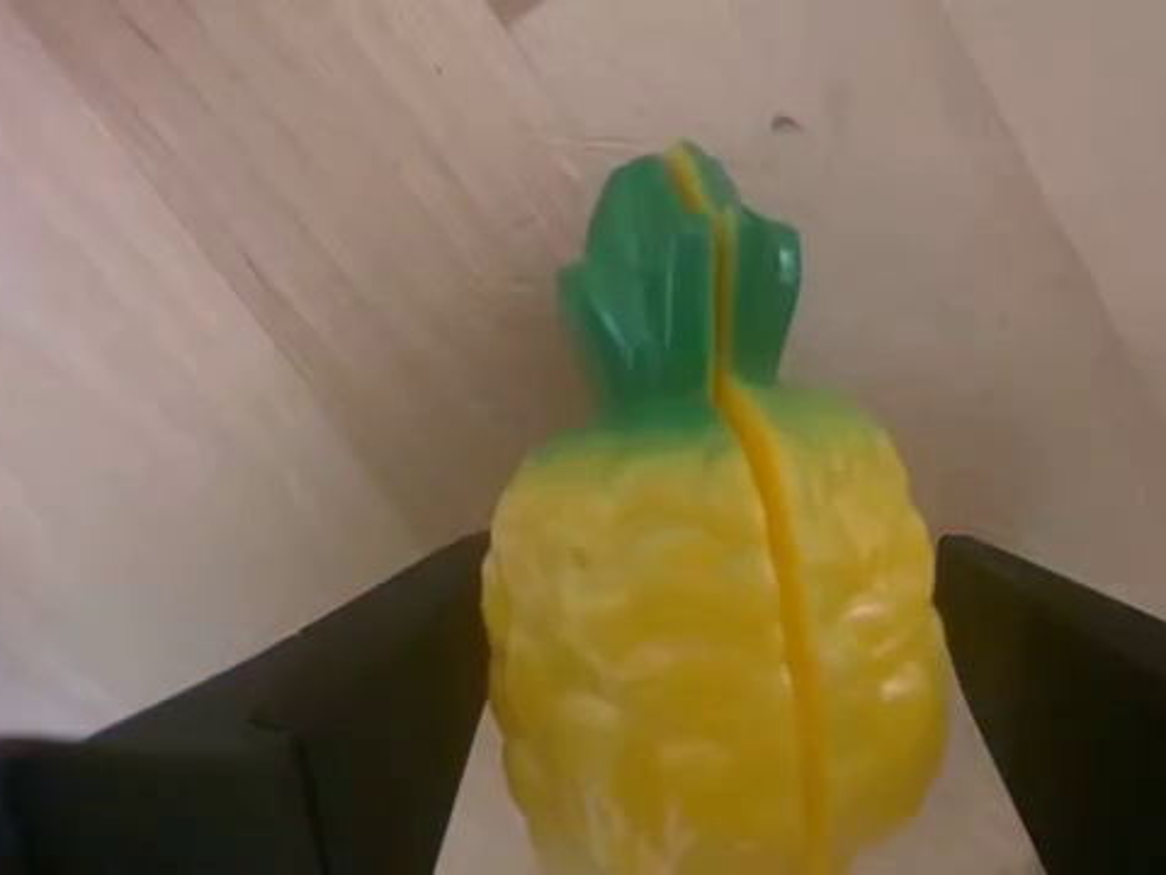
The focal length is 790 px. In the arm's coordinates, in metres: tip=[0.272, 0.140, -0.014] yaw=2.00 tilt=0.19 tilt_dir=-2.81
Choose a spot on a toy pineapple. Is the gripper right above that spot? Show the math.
Toy pineapple: pixel (720, 669)
Where the gripper would land: (736, 562)
Error right in the image ~ -0.005 m
Error up in the image ~ 0.001 m
Image right, in the arm's axes = (cos(yaw), sin(yaw)) = (cos(2.00), sin(2.00)) = (-0.416, 0.909)
Image up, in the arm's axes = (-sin(yaw), cos(yaw)) = (-0.909, -0.416)
Move = error right * image right + error up * image up = -0.005 * (-0.416, 0.909) + 0.001 * (-0.909, -0.416) = (0.001, -0.005) m
Target = tip + move = (0.272, 0.140) + (0.001, -0.005) = (0.273, 0.135) m
Distance to move = sqrt(0.001**2 + (-0.005)**2) = 0.005 m
Lined up (within 0.02 m)? 0.005 < 0.02, so yes
